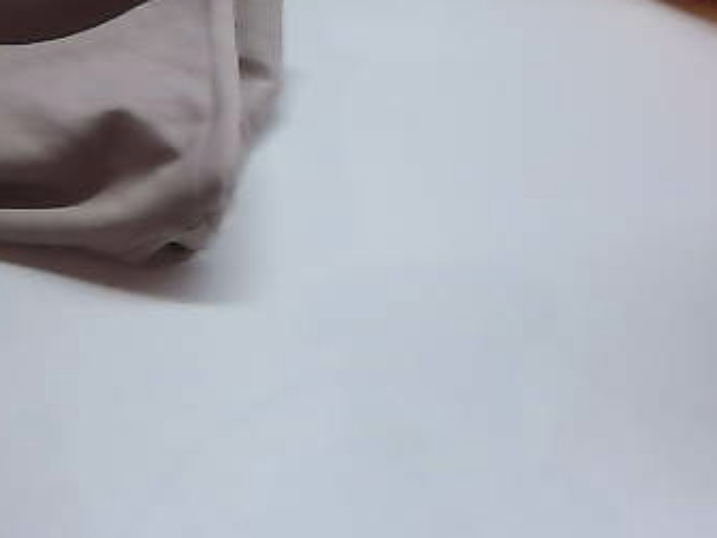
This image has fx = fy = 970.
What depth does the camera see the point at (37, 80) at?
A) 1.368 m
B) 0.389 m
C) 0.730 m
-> B) 0.389 m
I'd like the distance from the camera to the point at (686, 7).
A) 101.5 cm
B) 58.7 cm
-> B) 58.7 cm
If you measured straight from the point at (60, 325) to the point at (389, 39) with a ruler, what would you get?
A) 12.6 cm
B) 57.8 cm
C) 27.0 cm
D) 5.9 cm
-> C) 27.0 cm
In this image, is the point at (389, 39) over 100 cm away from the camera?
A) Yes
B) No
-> B) No
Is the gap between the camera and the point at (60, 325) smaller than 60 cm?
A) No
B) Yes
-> B) Yes
